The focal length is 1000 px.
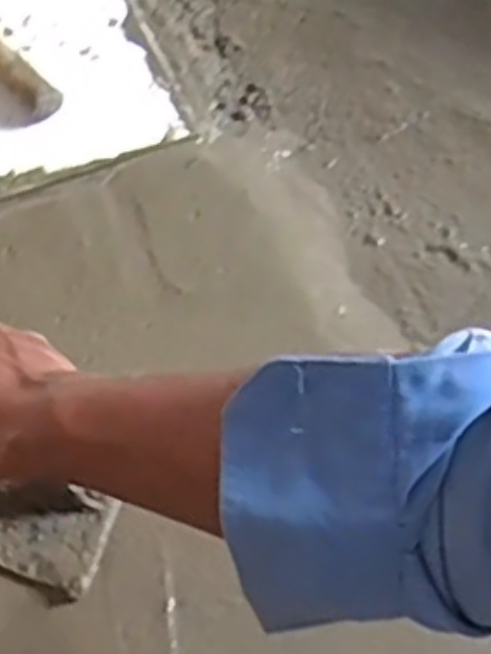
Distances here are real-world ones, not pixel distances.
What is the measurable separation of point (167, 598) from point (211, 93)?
0.365 metres

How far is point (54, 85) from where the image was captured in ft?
2.306

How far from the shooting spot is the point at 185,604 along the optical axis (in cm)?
53.6

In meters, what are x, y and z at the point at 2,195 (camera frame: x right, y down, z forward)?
(-0.166, -0.090, 0.668)

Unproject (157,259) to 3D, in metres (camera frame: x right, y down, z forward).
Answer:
(-0.057, -0.045, 0.643)

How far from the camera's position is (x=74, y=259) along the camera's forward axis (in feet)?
2.115

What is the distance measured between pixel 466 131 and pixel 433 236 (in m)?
0.100

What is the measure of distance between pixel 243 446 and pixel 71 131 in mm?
405

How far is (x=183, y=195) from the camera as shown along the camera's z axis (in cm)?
66.8

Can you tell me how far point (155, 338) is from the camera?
2.001ft

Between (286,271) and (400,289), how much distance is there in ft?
0.257

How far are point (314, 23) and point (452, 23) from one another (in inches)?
4.43

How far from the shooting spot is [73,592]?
1.756ft

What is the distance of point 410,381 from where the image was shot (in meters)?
0.325

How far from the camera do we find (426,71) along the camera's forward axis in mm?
758

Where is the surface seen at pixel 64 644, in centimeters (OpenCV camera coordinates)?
(-9.3, 16.0, 52.4)

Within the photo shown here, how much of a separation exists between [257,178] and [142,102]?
10.2 cm

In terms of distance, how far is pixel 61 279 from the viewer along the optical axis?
63.8 centimetres
